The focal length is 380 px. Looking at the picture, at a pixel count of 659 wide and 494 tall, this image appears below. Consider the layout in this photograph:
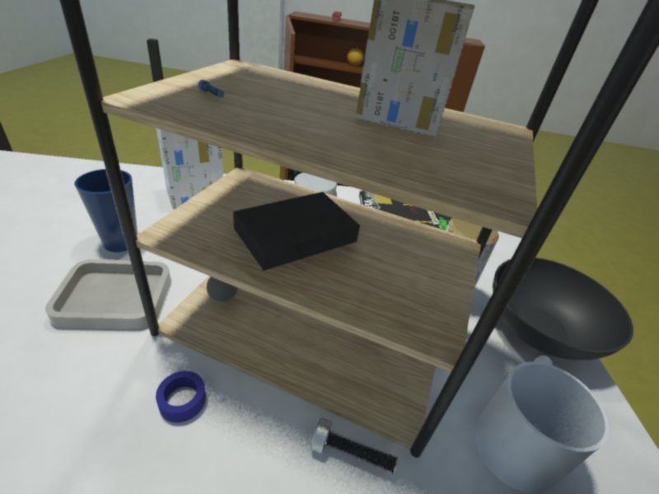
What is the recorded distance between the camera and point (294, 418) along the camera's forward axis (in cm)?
40.0

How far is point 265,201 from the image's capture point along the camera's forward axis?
1.504 feet

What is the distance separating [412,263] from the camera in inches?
15.64

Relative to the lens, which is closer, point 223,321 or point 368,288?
point 368,288

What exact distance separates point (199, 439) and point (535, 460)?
1.019ft

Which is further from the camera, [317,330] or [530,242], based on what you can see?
[317,330]

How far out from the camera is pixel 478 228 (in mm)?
505

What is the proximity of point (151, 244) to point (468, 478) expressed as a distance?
38.5cm

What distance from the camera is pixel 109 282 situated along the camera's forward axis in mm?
515

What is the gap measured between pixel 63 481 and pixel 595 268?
2.37m

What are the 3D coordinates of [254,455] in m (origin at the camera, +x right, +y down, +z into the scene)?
(-0.072, 0.201, 0.367)

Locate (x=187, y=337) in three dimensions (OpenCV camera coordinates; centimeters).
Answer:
(-16.9, 10.8, 45.4)

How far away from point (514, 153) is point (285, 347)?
0.32 m

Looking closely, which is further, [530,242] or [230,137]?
[230,137]

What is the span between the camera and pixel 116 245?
0.56 metres

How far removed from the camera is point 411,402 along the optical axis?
421 millimetres

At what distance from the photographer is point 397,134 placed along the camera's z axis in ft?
1.01
